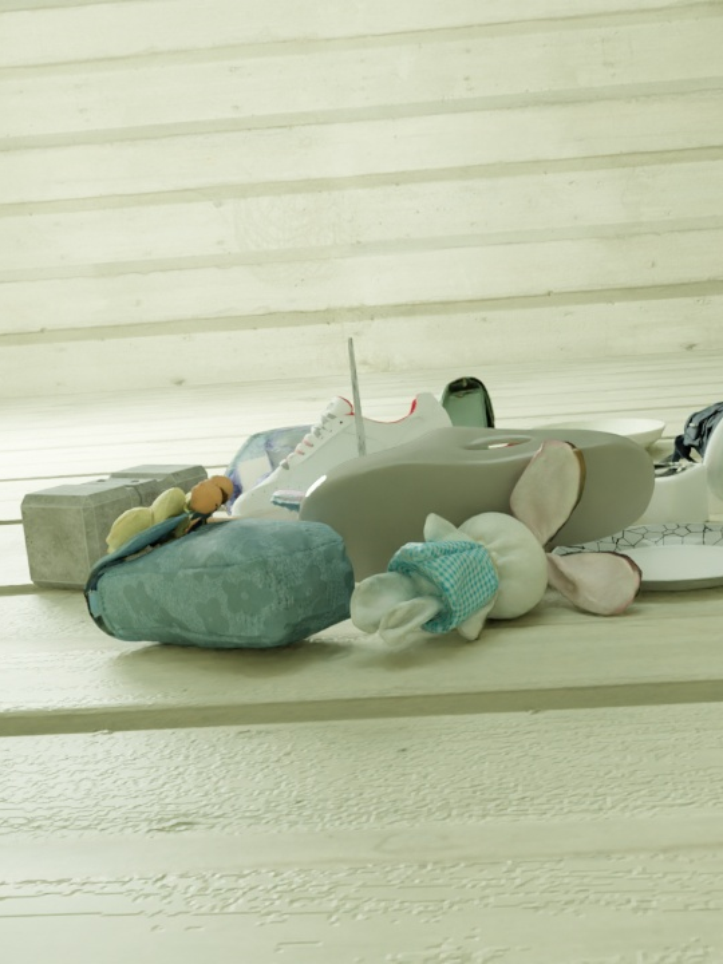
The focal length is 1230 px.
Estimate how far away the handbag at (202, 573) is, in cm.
84.4
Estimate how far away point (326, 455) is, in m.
1.16
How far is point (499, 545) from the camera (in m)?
0.79
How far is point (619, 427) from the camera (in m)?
1.54
